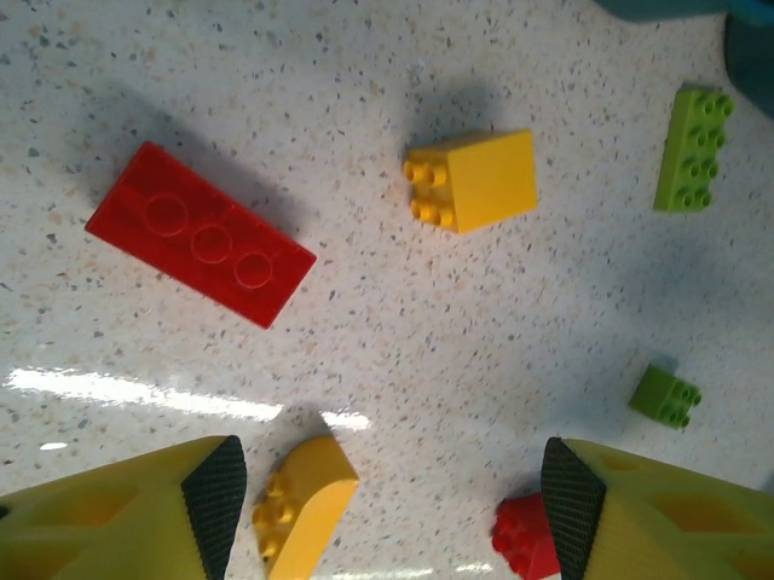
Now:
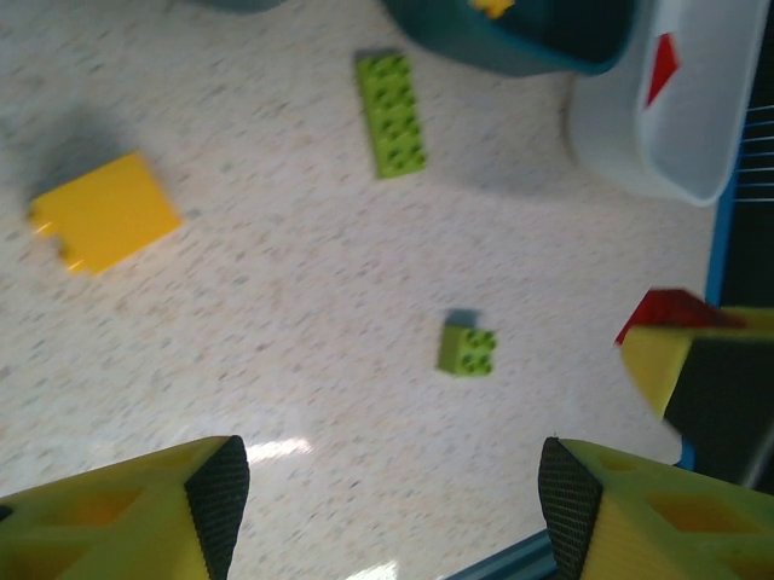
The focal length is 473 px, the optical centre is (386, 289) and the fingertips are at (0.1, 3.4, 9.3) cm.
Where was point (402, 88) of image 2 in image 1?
[714, 129]
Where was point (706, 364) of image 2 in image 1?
out of view
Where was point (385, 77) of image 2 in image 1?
[704, 114]
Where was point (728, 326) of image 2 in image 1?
out of view
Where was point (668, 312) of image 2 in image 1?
out of view
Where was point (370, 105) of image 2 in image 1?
[682, 138]
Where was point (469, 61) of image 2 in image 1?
out of view
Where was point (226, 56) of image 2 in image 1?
[589, 56]
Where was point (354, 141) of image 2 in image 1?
[650, 167]
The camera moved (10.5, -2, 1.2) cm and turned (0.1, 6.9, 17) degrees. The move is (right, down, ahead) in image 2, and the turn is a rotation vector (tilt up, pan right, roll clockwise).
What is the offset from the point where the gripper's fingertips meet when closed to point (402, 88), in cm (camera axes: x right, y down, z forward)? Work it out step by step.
Match in image 1: (714, 129)
Lens distortion: small
Corrected for the turn = (714, 129) rotated by (-0.1, -6.9, -17) degrees = (581, 65)
Parallax in x = 581 - 402 = 179 px
Pixels from centre = 581 - 386 = 195 px
Depth = (focal length * move right - pixels from centre * move ahead) / parallax = (473 * 10.5 - 195 * 1.2) / 179 = (4966.5 - 234) / 179 = 4732.5 / 179 = 26.4 cm
Right of the camera = (x - centre x) * depth / focal length = (402 - 386) * 26.4 / 473 = 0.9 cm
Down from the camera = (y - centre y) * depth / focal length = (88 - 289) * 26.4 / 473 = -11.2 cm
From the fingertips = (right, down, depth) - fingertips = (0.9, -11.2, 26.4) - (0.1, 3.4, 9.3) = (0.8, -14.6, 17.1) cm
Between the fingers? no
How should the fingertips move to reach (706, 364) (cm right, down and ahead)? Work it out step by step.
Match in image 1: out of view, so can't triangulate
Depth ~ 17.6 cm
Right of the camera ~ 12.1 cm
Down from the camera ~ 2.8 cm
From the fingertips = (right, down, depth) - fingertips = (12.1, 2.8, 17.6) - (0.1, 3.4, 9.3) = (12.0, -0.6, 8.3) cm
Between the fingers? no
